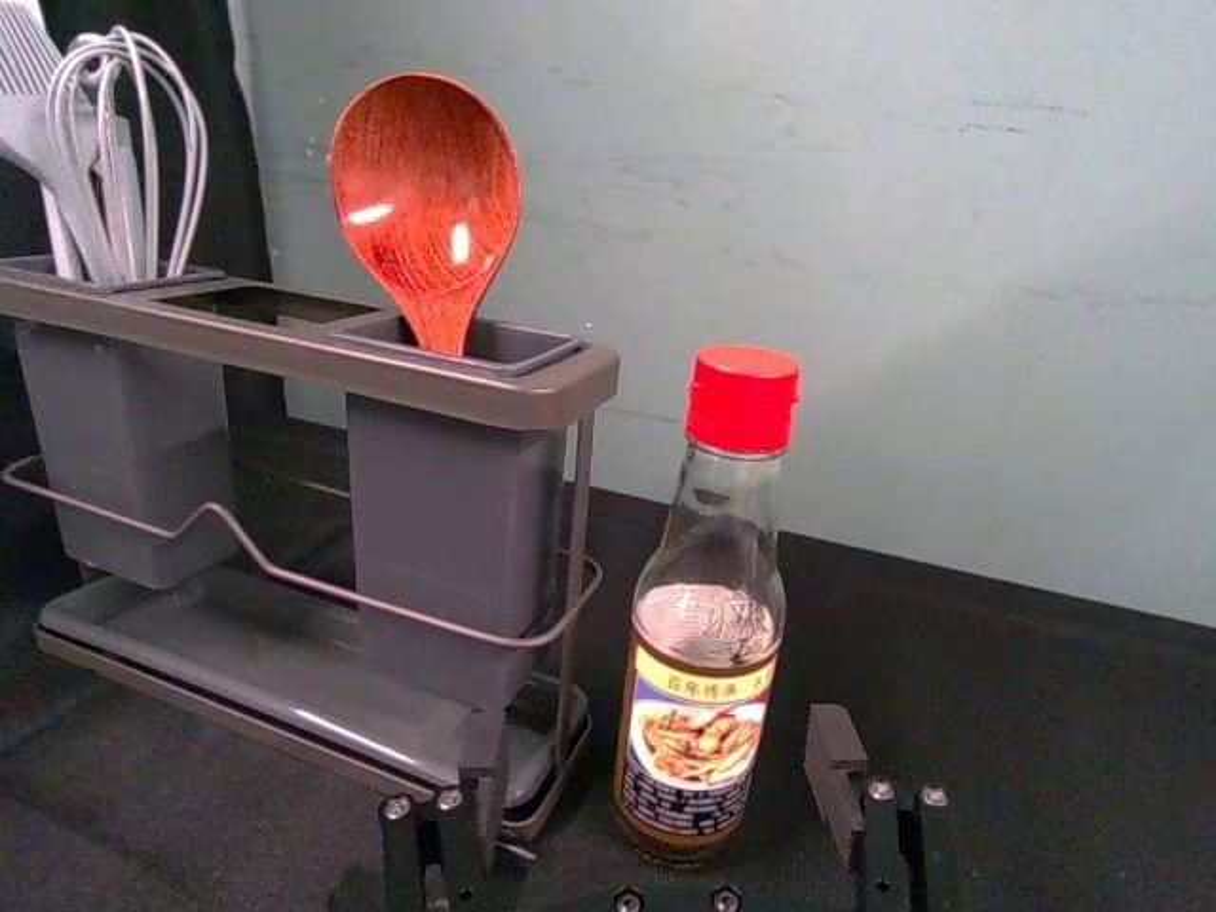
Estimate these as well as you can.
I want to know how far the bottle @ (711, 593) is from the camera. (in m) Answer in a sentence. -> The range from the camera to the bottle @ (711, 593) is 0.215 m.
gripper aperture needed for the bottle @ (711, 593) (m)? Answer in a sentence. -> The bottle @ (711, 593) is roughly 0.045 m across.
